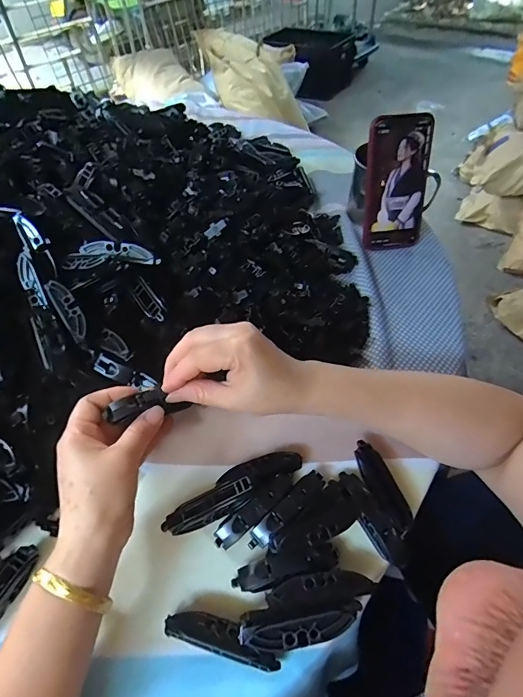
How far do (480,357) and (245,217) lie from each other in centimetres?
128.9

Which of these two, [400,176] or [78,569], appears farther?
[400,176]

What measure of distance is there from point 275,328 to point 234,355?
0.138 meters

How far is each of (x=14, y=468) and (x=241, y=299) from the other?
25.4 cm

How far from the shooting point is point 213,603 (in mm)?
303

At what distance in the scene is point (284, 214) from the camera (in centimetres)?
51.6

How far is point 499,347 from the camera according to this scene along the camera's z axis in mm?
1552

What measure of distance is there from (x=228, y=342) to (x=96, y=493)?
0.441ft

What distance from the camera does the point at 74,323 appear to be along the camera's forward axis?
37.3cm

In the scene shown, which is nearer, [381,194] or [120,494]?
[120,494]

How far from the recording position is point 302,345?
42.4 cm

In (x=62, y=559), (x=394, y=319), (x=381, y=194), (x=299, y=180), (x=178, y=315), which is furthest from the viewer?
(x=299, y=180)

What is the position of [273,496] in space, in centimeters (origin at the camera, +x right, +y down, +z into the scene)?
(1.0, 12.0, 33.3)

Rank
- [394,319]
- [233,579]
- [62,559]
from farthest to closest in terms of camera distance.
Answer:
[394,319]
[233,579]
[62,559]

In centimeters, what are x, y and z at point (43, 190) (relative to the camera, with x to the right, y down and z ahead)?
(-21.3, -15.5, 40.1)

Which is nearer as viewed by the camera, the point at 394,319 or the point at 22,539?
the point at 22,539

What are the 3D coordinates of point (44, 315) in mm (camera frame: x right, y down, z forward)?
(-199, -30, 377)

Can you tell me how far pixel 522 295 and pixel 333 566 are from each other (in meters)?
1.540

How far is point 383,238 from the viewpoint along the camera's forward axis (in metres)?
0.562

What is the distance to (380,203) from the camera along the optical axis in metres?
0.538

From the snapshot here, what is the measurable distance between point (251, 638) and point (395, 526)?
5.24 inches

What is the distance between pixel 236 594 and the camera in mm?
304

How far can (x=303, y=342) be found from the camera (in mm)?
424
